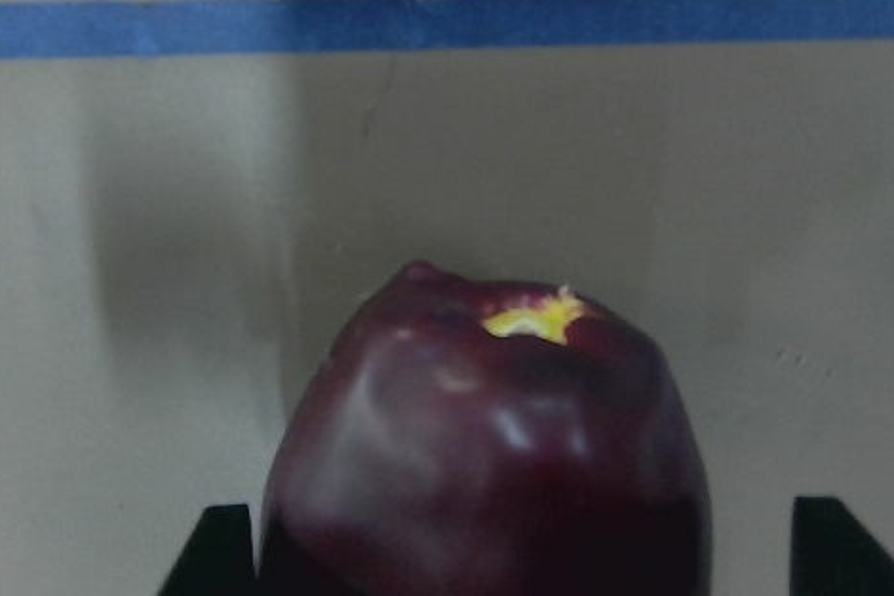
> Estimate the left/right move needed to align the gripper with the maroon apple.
7 millimetres left
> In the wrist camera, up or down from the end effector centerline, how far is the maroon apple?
20 millimetres up
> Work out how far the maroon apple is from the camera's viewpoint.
142 millimetres
